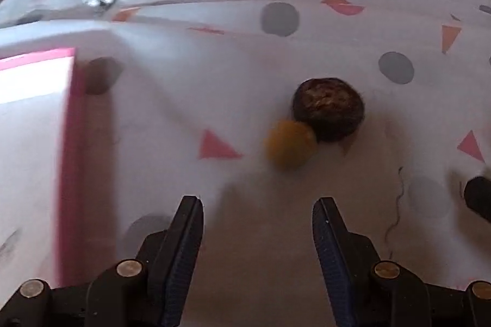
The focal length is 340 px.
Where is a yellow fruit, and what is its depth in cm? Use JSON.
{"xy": [289, 142], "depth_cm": 16.7}
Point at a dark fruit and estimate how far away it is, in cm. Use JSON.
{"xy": [328, 108], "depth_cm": 18.5}
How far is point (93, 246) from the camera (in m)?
0.131
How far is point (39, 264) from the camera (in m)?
0.119
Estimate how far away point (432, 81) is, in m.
0.242
